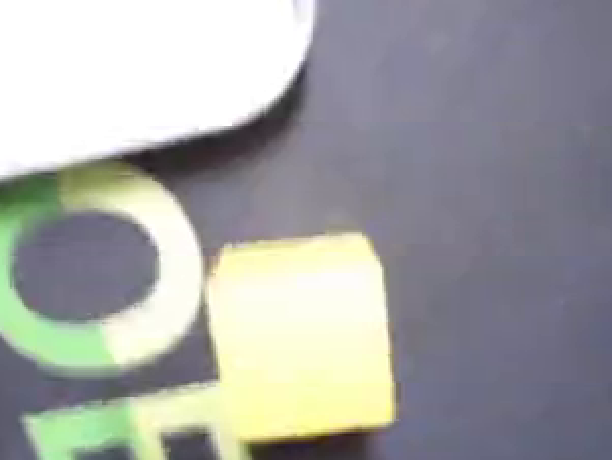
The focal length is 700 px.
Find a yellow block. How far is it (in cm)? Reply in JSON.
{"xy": [297, 340], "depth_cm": 9.1}
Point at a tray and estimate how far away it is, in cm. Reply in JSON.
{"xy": [15, 17], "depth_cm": 9.4}
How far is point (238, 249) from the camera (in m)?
0.105
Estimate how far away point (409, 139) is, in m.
0.101
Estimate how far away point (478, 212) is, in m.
0.105
